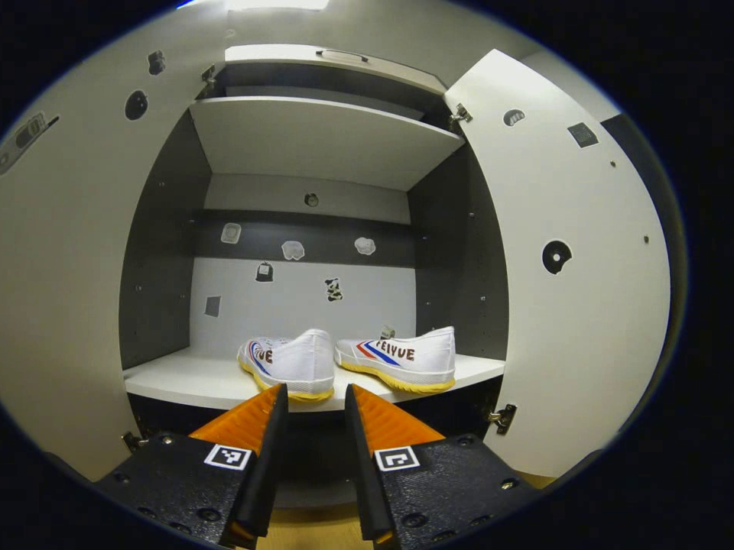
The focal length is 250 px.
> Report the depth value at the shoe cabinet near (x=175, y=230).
It's 28.9 centimeters away.
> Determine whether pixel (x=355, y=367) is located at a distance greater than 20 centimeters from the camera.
Yes.
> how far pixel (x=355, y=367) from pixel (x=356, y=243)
It's about 31.4 centimeters.
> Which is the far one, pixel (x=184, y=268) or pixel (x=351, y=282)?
That would be pixel (x=351, y=282).
